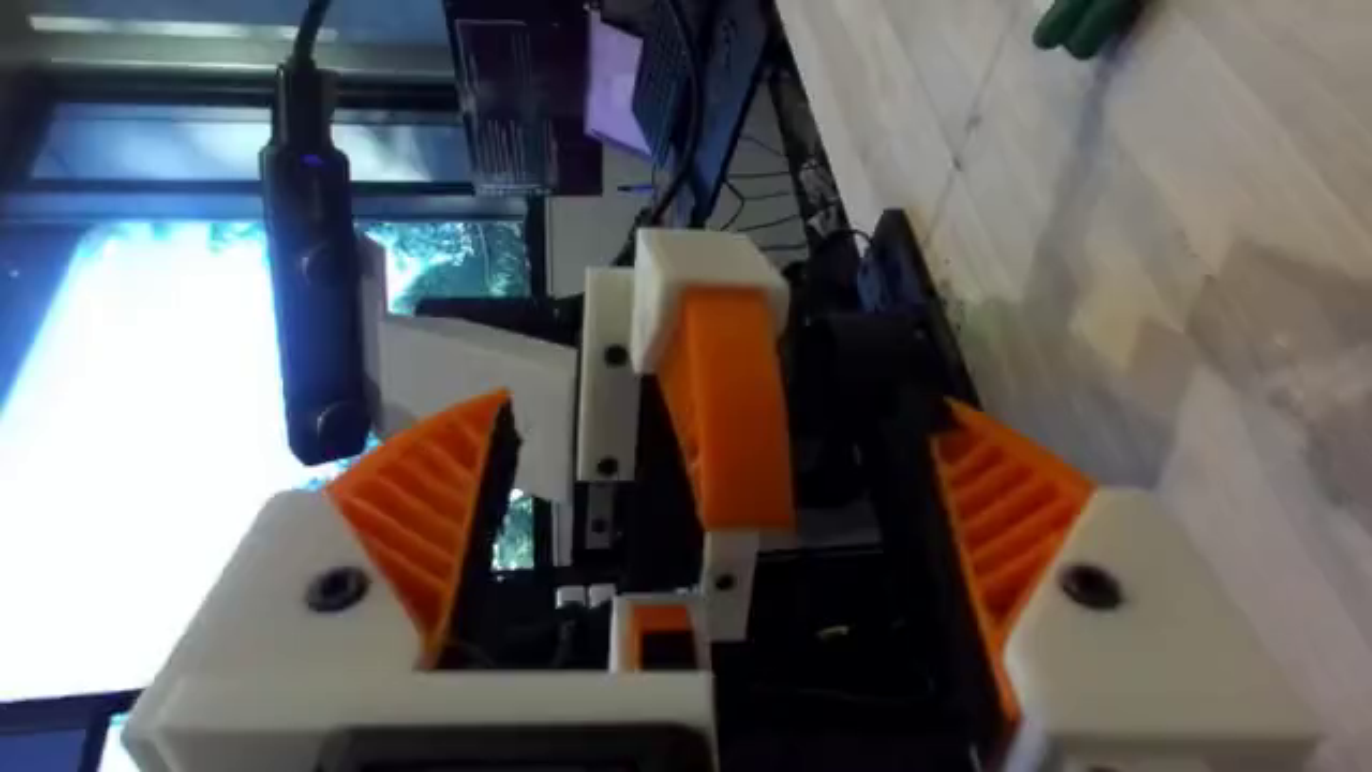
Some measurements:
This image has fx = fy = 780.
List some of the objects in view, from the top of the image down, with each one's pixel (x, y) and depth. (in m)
1. purple paper: [614, 54]; 1.720 m
2. black keyboard: [661, 84]; 1.139 m
3. window: [142, 414]; 3.131 m

